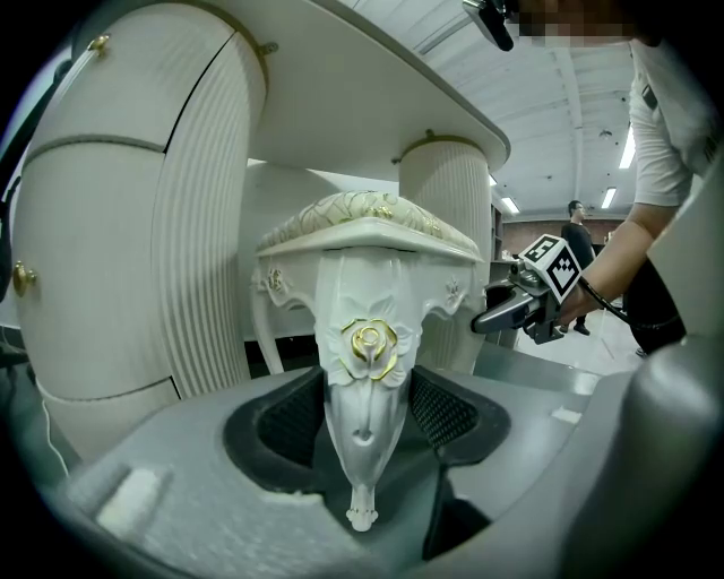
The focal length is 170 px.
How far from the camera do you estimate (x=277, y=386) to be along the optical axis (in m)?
0.069

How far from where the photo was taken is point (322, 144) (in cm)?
42.3

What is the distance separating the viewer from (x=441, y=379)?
7.3 cm

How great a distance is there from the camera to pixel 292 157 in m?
0.478

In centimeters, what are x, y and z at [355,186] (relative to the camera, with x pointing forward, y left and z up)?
(67.8, 3.1, 44.4)

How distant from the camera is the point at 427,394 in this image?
76 millimetres

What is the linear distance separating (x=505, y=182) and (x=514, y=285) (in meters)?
4.871

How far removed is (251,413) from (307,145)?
0.628 m

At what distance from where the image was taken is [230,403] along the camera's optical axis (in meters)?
0.051

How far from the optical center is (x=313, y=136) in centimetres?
38.4

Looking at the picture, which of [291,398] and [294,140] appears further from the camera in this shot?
[294,140]

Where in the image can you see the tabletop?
(341, 89)

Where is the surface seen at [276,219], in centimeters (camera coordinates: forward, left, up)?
(55.6, 31.2, 24.6)

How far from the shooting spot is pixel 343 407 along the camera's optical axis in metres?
0.085

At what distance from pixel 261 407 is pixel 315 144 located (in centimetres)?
61.8

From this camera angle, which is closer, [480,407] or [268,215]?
[480,407]

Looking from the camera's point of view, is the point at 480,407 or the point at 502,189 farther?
the point at 502,189

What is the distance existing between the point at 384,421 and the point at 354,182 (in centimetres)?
79.8
